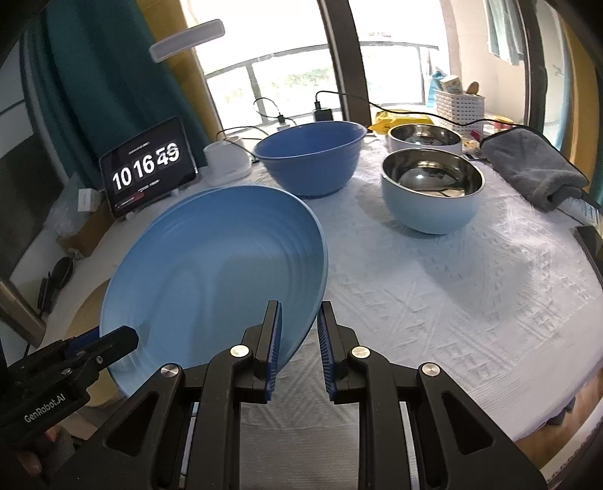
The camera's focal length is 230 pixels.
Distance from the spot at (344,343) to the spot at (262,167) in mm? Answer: 439 mm
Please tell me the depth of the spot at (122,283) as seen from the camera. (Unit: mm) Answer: 159 mm
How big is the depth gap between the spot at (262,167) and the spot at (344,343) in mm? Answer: 378 mm
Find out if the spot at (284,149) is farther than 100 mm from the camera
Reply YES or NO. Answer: YES
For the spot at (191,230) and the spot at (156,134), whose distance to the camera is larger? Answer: The spot at (156,134)
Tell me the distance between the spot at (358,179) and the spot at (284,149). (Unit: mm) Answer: 132 mm
